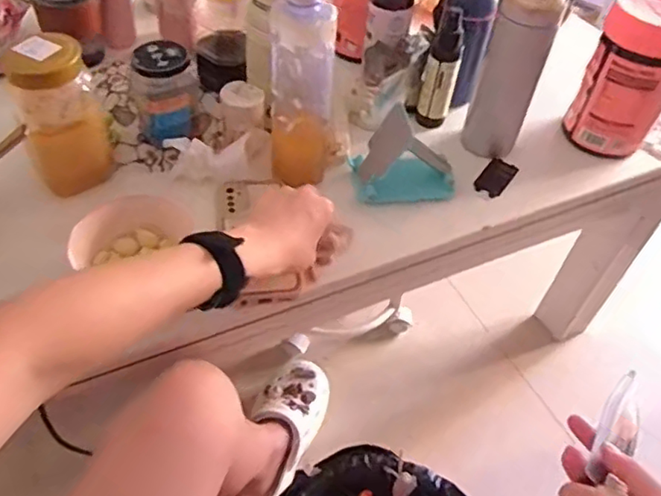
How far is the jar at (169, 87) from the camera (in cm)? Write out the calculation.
Edge pixels: (153, 40), (177, 138)
Real span: about 11.8 cm
Span in pixels = sqrt((177 - 153)^2 + (138 - 40)^2) = 101 px
Focal length: about 590 px
Distance = focal length * real span / span in pixels = 590 * 11.8 / 101 = 68.9 cm
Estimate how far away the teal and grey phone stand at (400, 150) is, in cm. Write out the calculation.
Edge pixels: (349, 163), (449, 163)
Real span: about 11.2 cm
Span in pixels = 449 - 349 = 100 px
Distance = focal length * real span / span in pixels = 590 * 11.2 / 100 = 66.1 cm
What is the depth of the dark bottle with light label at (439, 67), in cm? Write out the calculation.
Edge pixels: (458, 6), (426, 128)
Real span: about 15.2 cm
Span in pixels = sqrt((458 - 426)^2 + (128 - 6)^2) = 126 px
Distance = focal length * real span / span in pixels = 590 * 15.2 / 126 = 71.2 cm
